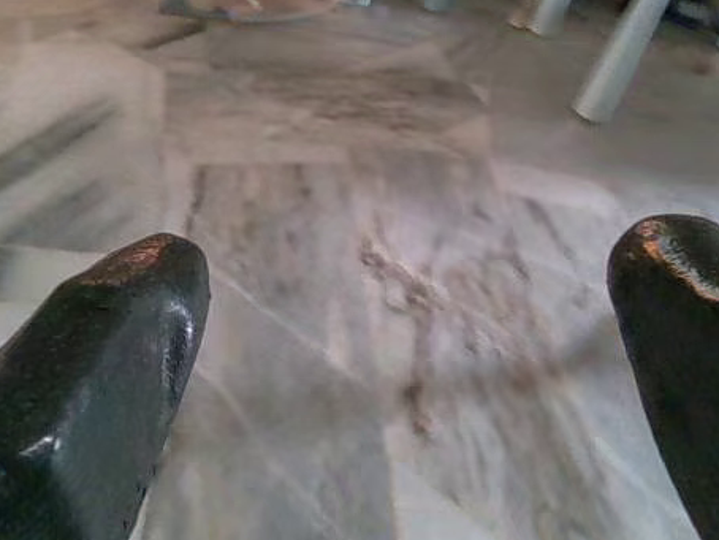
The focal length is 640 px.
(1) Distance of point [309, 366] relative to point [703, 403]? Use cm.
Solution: Straight line: 90.7 cm.
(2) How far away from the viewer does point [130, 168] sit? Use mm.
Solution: Looks like 1192 mm.
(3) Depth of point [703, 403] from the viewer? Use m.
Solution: 0.076 m from the camera.
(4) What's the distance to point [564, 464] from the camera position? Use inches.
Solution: Estimated at 36.5 in.
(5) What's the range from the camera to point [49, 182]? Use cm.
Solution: Maybe 113.8 cm.
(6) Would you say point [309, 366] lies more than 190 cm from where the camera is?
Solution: no
